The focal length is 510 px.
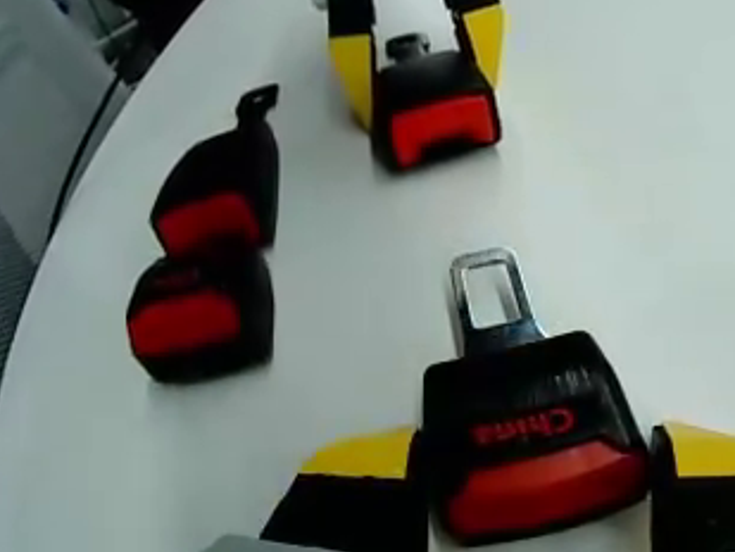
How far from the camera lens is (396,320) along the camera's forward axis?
0.17m

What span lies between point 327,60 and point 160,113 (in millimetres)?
150

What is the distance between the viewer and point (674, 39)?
0.792ft

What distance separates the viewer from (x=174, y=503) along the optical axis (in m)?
0.15

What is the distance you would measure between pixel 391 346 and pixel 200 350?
0.217ft

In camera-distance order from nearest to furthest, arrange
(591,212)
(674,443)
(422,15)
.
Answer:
(674,443) → (591,212) → (422,15)

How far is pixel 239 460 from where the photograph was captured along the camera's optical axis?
15.7cm

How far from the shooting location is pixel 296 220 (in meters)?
0.23

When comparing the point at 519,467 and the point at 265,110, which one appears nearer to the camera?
the point at 519,467

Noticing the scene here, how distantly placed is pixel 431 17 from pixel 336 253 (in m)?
0.24

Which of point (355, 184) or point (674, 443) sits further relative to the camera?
point (355, 184)

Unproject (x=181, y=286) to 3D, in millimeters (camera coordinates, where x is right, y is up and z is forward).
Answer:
(-65, -5, 166)

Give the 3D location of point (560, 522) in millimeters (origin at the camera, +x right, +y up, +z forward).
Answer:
(39, -57, 98)

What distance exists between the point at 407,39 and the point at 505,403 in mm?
272

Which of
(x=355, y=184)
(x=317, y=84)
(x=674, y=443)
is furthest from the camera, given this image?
(x=317, y=84)

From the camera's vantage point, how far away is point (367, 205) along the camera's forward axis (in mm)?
217

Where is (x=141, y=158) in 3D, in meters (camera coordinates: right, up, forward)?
(-0.168, 0.076, 0.330)

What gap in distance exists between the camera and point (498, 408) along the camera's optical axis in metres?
0.11

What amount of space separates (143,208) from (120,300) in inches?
2.80

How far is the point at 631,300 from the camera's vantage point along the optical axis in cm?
14.5

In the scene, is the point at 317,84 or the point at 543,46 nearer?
the point at 543,46

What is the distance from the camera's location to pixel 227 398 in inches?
6.85

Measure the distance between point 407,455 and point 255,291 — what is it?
88 millimetres
